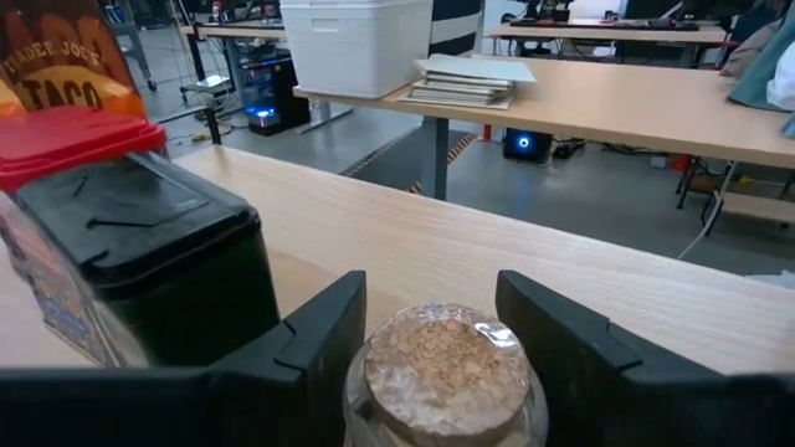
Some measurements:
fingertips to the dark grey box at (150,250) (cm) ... 5 left / 3 up / 3 back
